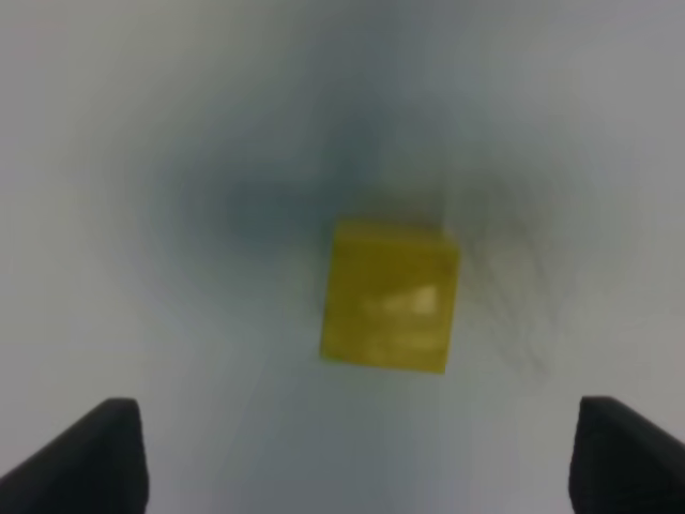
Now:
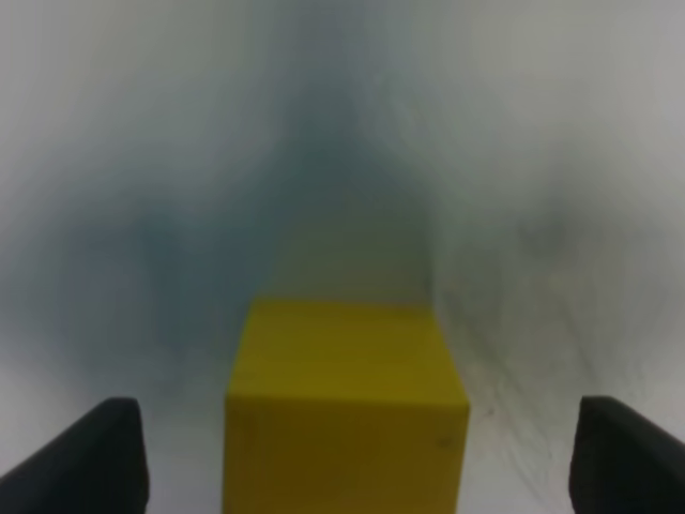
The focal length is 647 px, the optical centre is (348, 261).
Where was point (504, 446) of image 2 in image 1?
[491, 328]
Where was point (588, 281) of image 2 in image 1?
[544, 218]
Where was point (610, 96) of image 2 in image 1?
[556, 103]
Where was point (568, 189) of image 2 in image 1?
[532, 158]
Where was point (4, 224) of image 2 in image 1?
[198, 165]
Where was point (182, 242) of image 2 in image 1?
[299, 181]
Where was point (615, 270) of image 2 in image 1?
[562, 211]
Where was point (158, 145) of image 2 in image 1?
[291, 122]
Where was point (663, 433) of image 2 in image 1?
on the gripper
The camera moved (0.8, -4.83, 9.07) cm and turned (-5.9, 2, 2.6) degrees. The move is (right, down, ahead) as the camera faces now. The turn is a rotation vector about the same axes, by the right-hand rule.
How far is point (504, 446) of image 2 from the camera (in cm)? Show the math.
In image 1: (491, 328)
Lens distortion: small
Without the rotation = (491, 328) rotated by (5.9, -2, -2.6) degrees = (468, 255)
Shift in y = 255 - 446 = -191 px
Pixels from centre = 255 - 261 = -6 px
Depth = (focal length * move down - pixels from centre * move ahead) / shift = (647 * (-4.83) - (-6) * 9.07) / (-191) = (-3125.01 - (-54.42)) / (-191) = -3070.59 / (-191) = 16.1 cm
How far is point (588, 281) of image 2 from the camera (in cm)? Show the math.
In image 1: (544, 218)
Lens distortion: small
Without the rotation = (544, 218) rotated by (5.9, -2, -2.6) degrees = (518, 143)
Shift in y = 143 - 281 = -138 px
Pixels from centre = 143 - 261 = -118 px
Depth = (focal length * move down - pixels from centre * move ahead) / shift = (647 * (-4.83) - (-118) * 9.07) / (-138) = (-3125.01 - (-1070.26)) / (-138) = -2054.75 / (-138) = 14.9 cm
